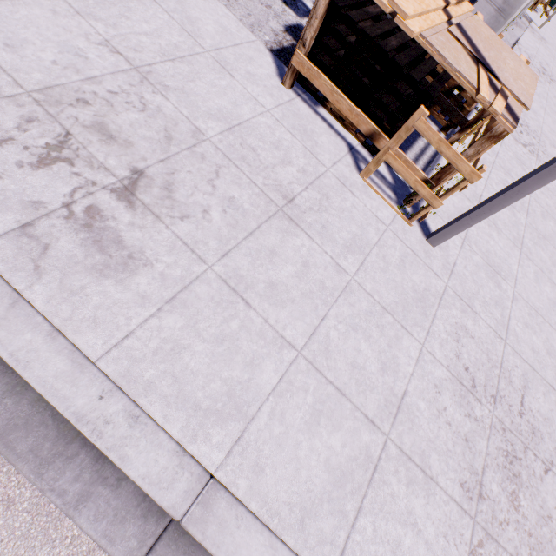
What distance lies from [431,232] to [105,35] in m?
5.33

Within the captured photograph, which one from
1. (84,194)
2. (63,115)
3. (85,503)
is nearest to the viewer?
(85,503)

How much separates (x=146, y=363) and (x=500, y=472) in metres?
4.09

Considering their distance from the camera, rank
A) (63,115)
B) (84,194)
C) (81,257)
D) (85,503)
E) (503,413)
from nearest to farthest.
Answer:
(85,503)
(81,257)
(84,194)
(63,115)
(503,413)

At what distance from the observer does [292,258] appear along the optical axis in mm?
3252

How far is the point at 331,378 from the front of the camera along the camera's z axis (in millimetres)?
2848

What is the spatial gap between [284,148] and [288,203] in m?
0.98

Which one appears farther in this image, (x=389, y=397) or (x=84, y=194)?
(x=389, y=397)

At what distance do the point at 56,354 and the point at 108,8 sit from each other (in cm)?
448

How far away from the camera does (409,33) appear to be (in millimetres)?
3086

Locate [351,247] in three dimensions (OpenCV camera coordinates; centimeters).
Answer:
(98, -41, 371)

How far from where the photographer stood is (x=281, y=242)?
328cm

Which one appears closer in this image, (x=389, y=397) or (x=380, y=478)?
(x=380, y=478)

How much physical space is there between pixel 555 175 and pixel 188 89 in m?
4.51

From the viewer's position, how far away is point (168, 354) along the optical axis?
7.68ft

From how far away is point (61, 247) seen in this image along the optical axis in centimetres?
234

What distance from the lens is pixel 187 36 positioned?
4094 millimetres

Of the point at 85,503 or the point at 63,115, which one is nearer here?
the point at 85,503

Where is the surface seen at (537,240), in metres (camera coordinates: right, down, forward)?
(5.69, -0.83, 6.10)

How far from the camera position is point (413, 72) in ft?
12.7

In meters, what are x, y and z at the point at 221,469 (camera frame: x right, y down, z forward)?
(-0.44, 1.50, 2.17)

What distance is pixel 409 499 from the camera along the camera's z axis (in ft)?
8.76

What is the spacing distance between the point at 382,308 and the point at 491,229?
371 cm
